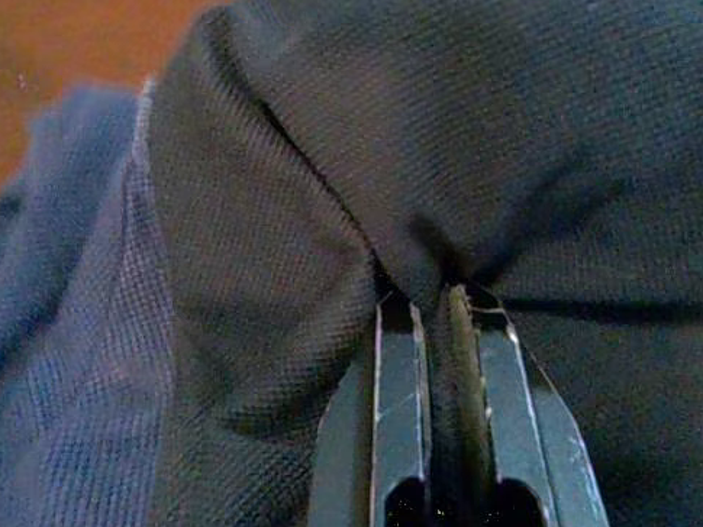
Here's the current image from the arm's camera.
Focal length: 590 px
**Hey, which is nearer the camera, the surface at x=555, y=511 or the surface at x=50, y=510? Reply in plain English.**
The surface at x=555, y=511, it seems.

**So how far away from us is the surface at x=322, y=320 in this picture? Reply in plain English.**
9.2 cm, roughly.

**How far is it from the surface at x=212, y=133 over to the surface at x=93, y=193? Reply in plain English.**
Best guess: 4.5 cm.

